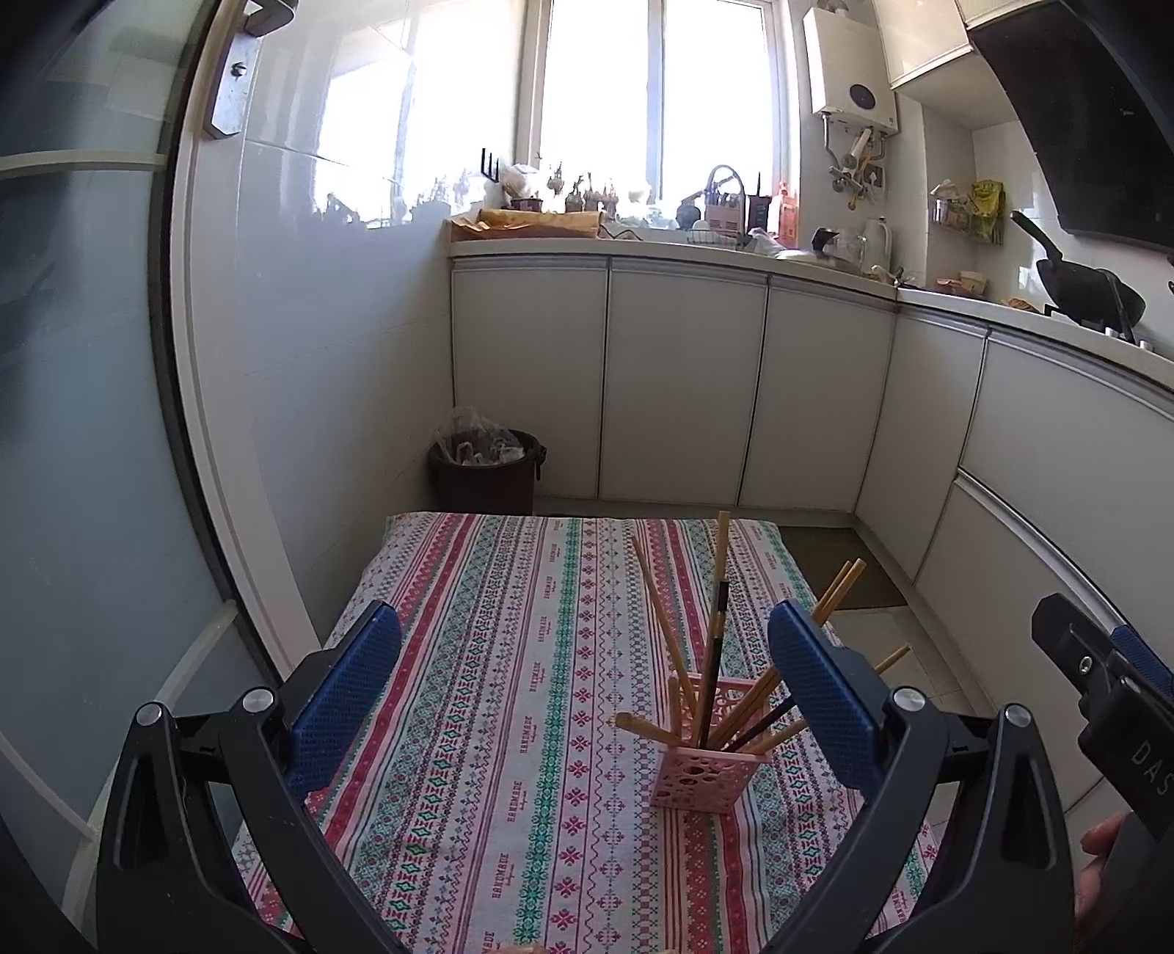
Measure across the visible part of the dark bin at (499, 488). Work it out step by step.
True span ≈ 26.2 cm
Edge pixels: (428, 468), (539, 473)
Span in pixels = sqrt((539 - 428)^2 + (473 - 468)^2) = 111 px
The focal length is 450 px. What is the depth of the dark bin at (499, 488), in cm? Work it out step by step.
Distance from the camera = focal length * true span / span in pixels = 450 * 26.2 / 111 = 106.2 cm
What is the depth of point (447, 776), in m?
0.311
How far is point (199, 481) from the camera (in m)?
0.249
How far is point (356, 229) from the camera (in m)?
0.583
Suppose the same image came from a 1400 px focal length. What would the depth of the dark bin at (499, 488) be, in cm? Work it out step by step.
Distance from the camera = focal length * true span / span in pixels = 1400 * 26.2 / 111 = 330.5 cm
